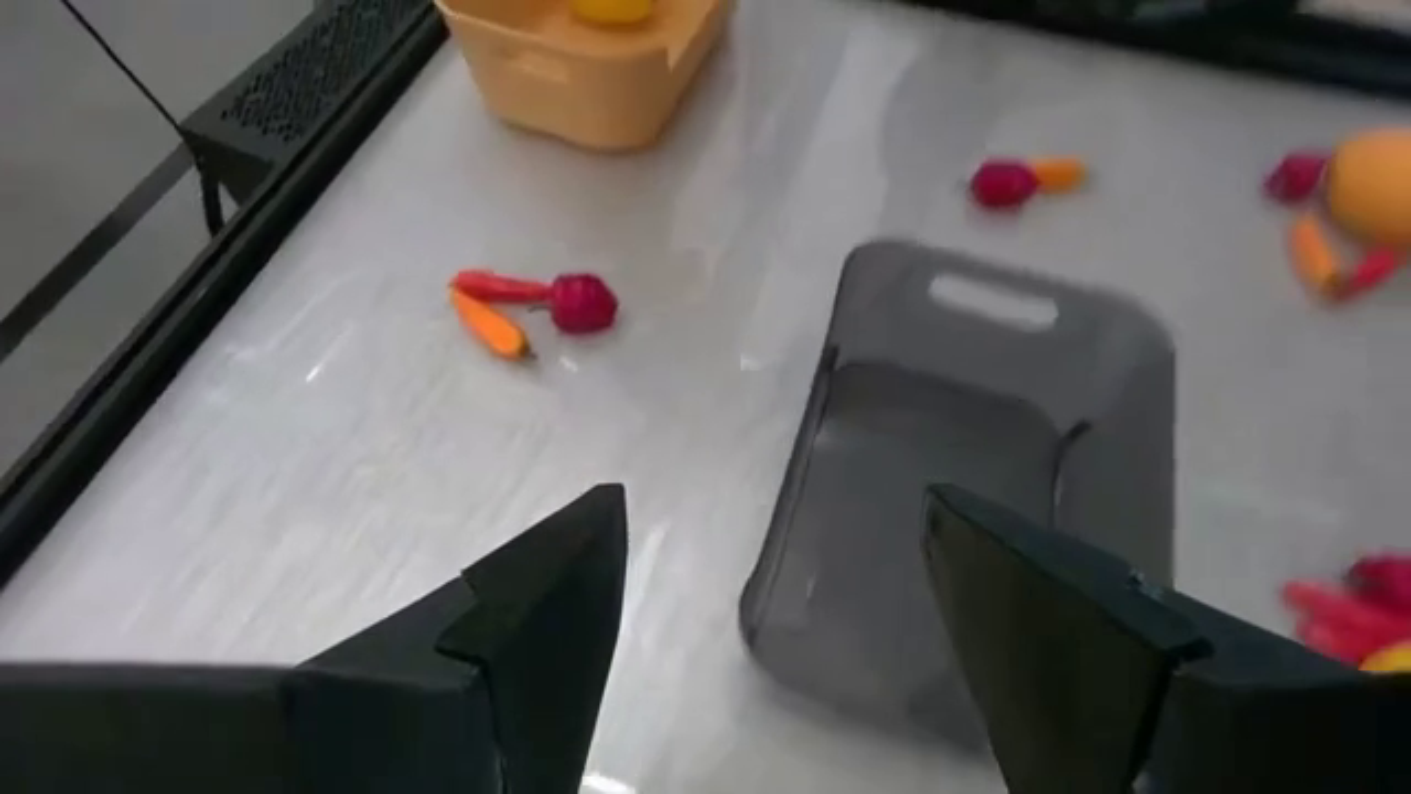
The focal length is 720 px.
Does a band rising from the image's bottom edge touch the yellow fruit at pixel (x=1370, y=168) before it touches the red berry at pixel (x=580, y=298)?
No.

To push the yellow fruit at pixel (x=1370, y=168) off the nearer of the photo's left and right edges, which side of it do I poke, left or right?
Left.

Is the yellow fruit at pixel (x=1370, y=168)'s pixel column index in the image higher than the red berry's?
Yes.

